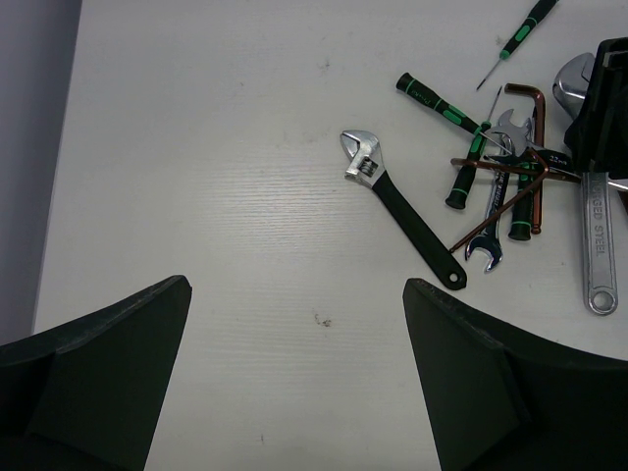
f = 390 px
Operator: Suppose the frame were flipped horizontally; would the black-handled adjustable wrench near column 402, row 221 then be rightward of the long open-end wrench near column 599, row 236?
Robot: yes
Operator: Scanning the picture right to left like Arabic text, which would you reach first, the long open-end wrench near column 599, row 236 or the black-handled adjustable wrench near column 402, row 221?
Robot: the long open-end wrench
